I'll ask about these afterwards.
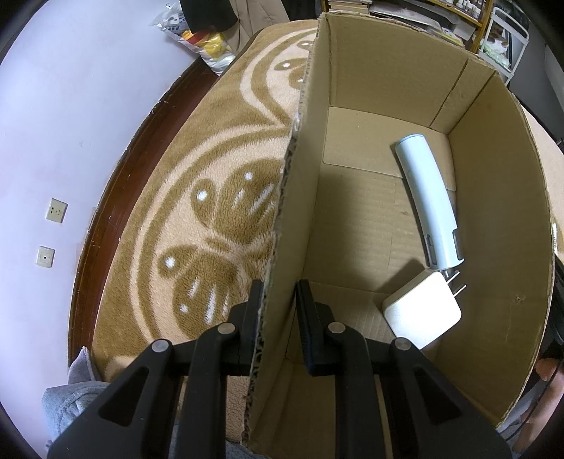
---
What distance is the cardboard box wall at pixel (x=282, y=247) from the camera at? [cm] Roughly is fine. Approximately 7 cm.
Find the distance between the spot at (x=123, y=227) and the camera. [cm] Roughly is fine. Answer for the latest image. Approximately 85 cm.
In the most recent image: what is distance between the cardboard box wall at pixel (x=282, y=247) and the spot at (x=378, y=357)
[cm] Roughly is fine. Approximately 5 cm.
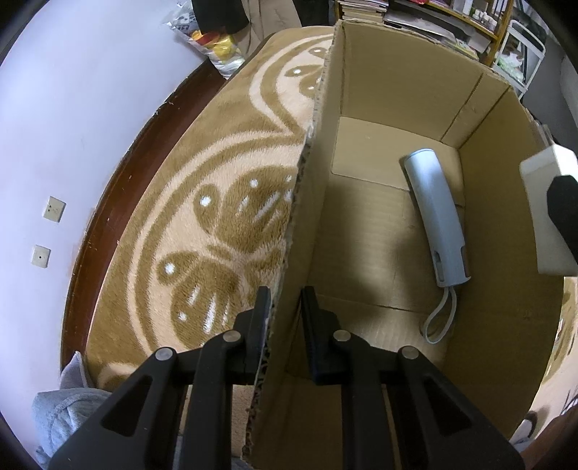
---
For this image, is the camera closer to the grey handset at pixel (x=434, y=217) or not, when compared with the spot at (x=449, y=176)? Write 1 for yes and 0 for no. 1
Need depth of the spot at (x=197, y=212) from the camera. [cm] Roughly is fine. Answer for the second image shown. Approximately 21 cm.
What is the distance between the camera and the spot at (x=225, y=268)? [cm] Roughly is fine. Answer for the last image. Approximately 19 cm.
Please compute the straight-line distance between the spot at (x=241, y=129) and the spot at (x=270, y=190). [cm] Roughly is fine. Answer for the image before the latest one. Approximately 9 cm.
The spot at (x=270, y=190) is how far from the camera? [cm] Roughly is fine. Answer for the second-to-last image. Approximately 20 cm.
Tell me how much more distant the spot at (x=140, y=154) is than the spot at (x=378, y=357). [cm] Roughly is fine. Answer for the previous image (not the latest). Approximately 77 cm.
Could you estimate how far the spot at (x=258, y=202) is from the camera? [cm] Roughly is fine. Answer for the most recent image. Approximately 20 cm.
